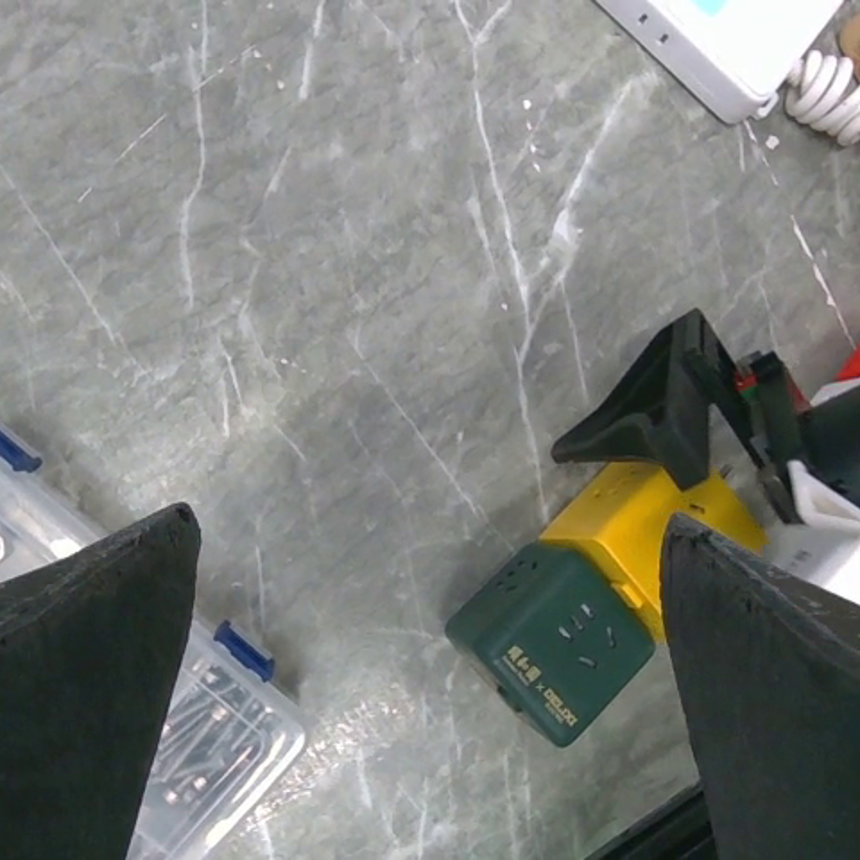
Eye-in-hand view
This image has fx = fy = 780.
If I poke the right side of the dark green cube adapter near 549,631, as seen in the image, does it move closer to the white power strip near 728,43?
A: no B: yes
A
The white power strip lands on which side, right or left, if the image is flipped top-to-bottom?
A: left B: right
B
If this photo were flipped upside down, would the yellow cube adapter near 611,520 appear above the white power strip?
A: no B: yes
B
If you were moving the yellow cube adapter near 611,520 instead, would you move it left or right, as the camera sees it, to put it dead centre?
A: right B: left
B
